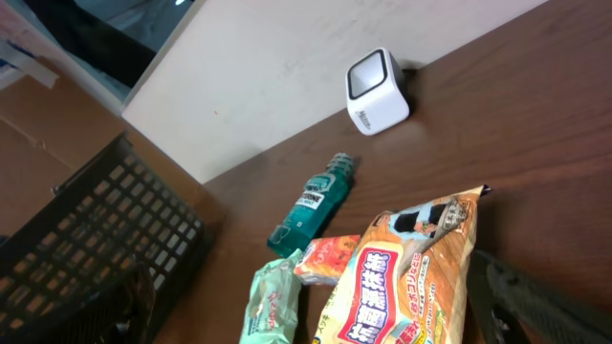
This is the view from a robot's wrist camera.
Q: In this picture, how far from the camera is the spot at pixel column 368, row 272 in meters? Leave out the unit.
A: 0.263
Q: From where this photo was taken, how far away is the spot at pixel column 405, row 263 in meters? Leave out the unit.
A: 0.236
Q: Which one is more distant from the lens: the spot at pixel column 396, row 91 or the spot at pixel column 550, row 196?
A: spot at pixel column 396, row 91
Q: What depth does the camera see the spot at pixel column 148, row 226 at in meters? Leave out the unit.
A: 0.567
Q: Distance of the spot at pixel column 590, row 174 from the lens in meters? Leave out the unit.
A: 0.233
